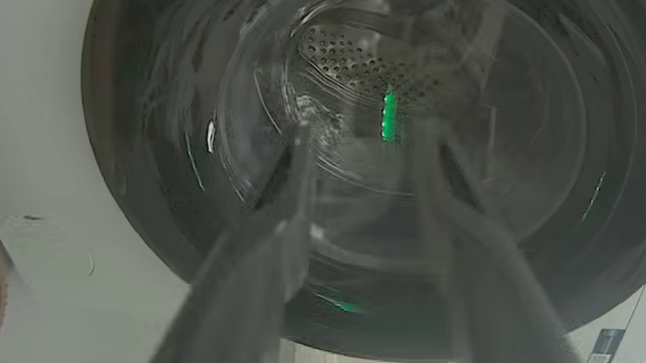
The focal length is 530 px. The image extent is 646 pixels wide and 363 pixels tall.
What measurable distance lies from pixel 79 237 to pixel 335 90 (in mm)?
349

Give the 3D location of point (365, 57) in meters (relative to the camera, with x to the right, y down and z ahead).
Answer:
(0.038, -0.110, 0.467)

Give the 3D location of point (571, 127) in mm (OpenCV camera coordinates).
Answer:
(202, -43, 414)

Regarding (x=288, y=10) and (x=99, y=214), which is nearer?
(x=288, y=10)

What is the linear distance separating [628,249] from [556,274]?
6.8 centimetres

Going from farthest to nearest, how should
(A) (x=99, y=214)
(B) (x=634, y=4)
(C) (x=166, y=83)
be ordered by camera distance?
(A) (x=99, y=214), (C) (x=166, y=83), (B) (x=634, y=4)

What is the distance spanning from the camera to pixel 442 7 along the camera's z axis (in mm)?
408

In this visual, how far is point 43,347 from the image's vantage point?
825 mm

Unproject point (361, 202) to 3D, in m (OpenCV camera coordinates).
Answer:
(0.041, 0.021, 0.568)

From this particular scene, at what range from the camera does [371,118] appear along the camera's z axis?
0.512 meters

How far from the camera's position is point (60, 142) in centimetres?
54.8

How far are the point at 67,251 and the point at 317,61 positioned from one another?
15.39 inches

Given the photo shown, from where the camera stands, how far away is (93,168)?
56.1 centimetres

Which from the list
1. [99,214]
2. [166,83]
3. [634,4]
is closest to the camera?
[634,4]

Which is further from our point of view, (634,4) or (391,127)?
(391,127)

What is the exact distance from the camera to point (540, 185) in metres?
0.465

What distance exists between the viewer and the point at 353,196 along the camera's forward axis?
0.568 meters

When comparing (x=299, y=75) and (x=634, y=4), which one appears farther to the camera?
(x=299, y=75)

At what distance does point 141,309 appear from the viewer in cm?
70.9

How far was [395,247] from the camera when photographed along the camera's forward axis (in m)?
0.555

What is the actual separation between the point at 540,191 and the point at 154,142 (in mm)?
342

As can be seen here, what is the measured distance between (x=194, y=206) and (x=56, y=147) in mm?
158

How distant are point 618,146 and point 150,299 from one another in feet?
1.816
